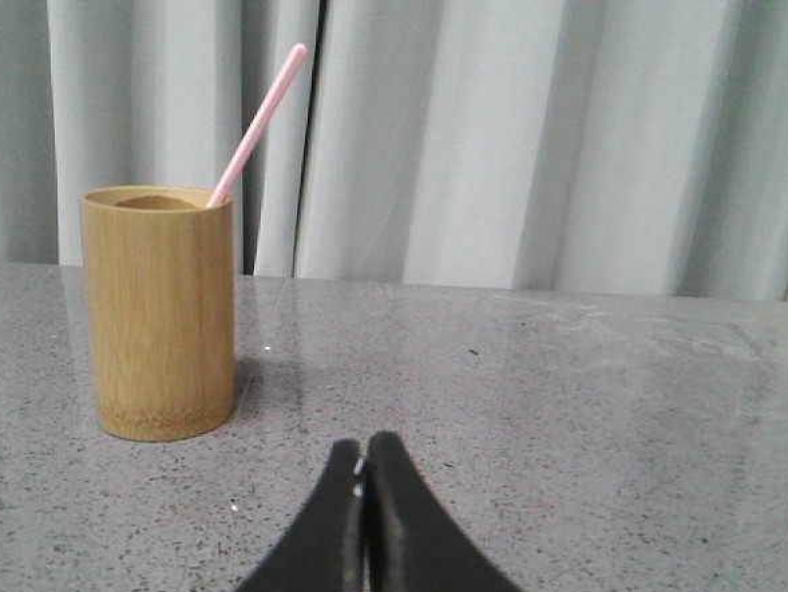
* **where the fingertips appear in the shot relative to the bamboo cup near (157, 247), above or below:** below
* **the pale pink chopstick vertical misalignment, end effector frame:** up by 7 centimeters
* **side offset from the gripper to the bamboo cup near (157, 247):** left by 11 centimeters
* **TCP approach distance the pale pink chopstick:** 28 centimeters
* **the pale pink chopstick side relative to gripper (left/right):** left
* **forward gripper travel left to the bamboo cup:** 21 centimeters
